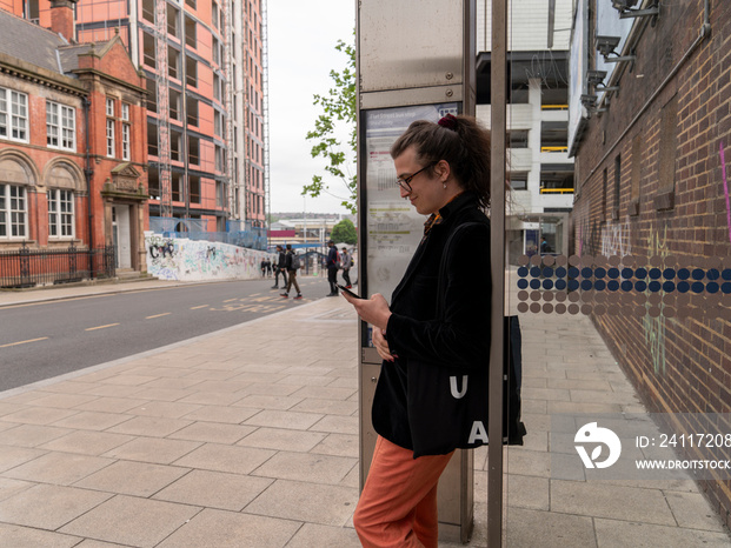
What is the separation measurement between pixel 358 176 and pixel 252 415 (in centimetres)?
305

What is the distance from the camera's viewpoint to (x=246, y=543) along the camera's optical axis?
2949 millimetres

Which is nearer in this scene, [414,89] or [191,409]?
[414,89]

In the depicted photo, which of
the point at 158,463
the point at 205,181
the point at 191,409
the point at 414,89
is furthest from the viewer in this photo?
the point at 205,181

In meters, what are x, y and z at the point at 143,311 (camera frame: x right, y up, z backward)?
(-5.61, -0.94, -14.83)

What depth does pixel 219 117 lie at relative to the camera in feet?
149

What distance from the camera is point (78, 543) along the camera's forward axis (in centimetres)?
297

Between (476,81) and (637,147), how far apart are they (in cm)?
90

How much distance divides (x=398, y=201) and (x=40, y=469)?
311cm

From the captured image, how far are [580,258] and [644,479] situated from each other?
86cm

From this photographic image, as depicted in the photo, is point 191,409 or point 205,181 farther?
point 205,181

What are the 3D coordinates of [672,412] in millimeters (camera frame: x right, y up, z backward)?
(1119, -504, -2144)

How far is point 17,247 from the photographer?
2249 centimetres

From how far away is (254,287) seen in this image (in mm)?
24729

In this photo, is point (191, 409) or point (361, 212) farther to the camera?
point (191, 409)

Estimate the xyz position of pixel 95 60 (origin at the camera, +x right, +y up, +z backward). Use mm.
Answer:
(-12092, 9582, -26362)

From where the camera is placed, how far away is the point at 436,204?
1908mm

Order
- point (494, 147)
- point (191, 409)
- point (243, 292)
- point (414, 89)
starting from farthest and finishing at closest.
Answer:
point (243, 292), point (191, 409), point (414, 89), point (494, 147)

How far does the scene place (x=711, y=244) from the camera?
1.87m

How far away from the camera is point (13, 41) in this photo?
2444 centimetres

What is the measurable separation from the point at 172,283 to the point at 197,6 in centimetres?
2362

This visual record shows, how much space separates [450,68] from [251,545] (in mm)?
2509

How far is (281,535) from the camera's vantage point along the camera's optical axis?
302cm
